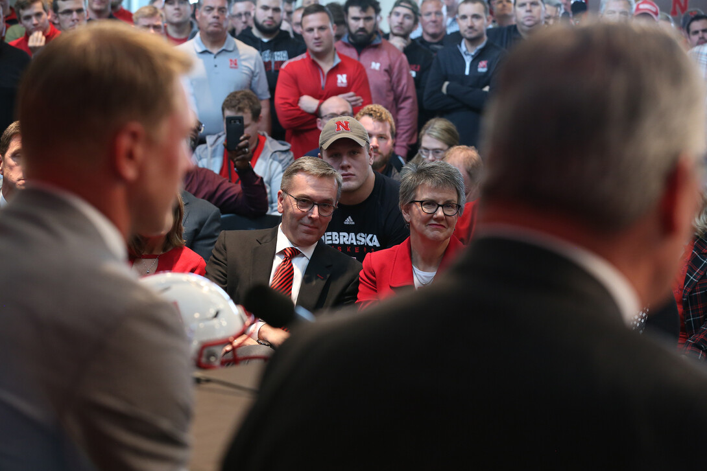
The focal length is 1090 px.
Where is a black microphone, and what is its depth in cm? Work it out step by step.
Pixel: (274, 306)
Edges: (245, 296), (313, 321)
Apparent span = √((313 - 245)² + (321 - 296)²) = 72 px
Actual span ≈ 12.4 cm
Depth = focal length × actual span / apparent span = 1090 × 12.4 / 72 = 187.7 cm
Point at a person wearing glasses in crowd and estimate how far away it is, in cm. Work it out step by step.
Pixel: (290, 250)
Edges: (250, 335), (331, 166)
Apparent span = √((331 - 250)² + (335 - 166)²) = 187 px
Actual span ≈ 56.2 cm
Depth = focal length × actual span / apparent span = 1090 × 56.2 / 187 = 327.6 cm
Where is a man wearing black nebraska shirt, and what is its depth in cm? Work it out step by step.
Pixel: (360, 194)
Edges: (340, 117), (375, 250)
Apparent span = √((375 - 340)² + (250 - 117)²) = 138 px
Actual span ≈ 47.2 cm
Depth = focal length × actual span / apparent span = 1090 × 47.2 / 138 = 372.8 cm
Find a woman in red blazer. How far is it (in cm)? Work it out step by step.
Pixel: (425, 232)
Edges: (362, 308), (451, 166)
Apparent span = √((451 - 362)² + (308 - 166)²) = 168 px
Actual span ≈ 50.5 cm
Depth = focal length × actual span / apparent span = 1090 × 50.5 / 168 = 327.6 cm
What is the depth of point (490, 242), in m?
1.596
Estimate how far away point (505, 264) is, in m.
1.583
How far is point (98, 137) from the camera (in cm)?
177.1
